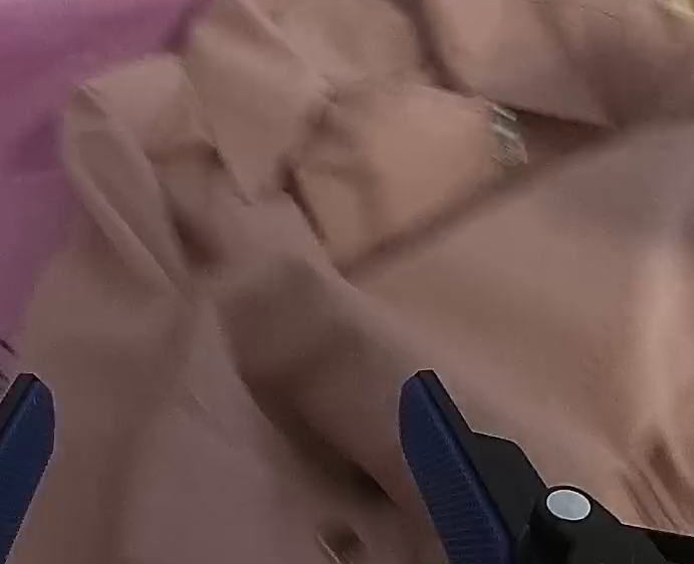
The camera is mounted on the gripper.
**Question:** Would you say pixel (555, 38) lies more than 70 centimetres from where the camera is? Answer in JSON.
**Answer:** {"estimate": false}

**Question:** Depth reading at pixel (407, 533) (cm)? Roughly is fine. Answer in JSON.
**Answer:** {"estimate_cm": 20}

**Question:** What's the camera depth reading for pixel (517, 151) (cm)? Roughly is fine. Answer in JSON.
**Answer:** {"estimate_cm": 33}

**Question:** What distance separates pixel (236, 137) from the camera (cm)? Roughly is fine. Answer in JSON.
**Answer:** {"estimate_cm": 29}

